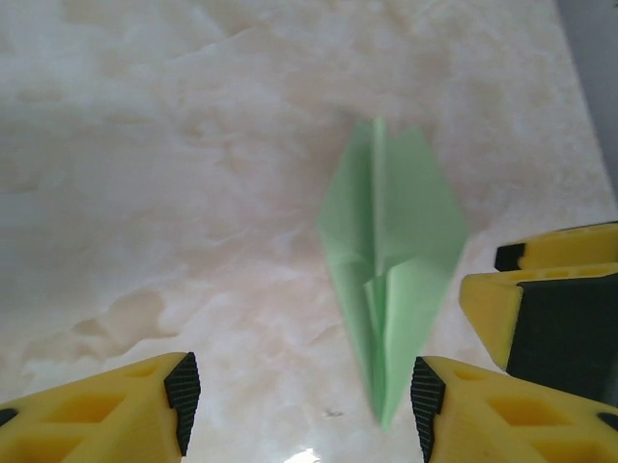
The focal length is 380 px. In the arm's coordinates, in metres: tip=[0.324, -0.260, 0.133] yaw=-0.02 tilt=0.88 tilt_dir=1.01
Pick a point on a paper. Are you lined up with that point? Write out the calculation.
Paper: pixel (393, 231)
Spot straight below the gripper: (181, 353)
Gap right in the image: about 0.145 m
Gap up in the image: about 0.084 m
Image right, in the arm's axes = (cos(yaw), sin(yaw)) = (cos(-0.02), sin(-0.02)) = (1.000, -0.020)
Image up, in the arm's axes = (-sin(yaw), cos(yaw)) = (0.020, 1.000)
Move = gap right * image right + gap up * image up = 0.145 * (1.000, -0.020) + 0.084 * (0.020, 1.000) = (0.147, 0.081) m
Target = tip + move = (0.324, -0.260) + (0.147, 0.081) = (0.471, -0.179) m
Distance to move = sqrt(0.147^2 + 0.081^2) = 0.168 m
Lined up (within 0.02 m)? 0.168 >= 0.02, so no
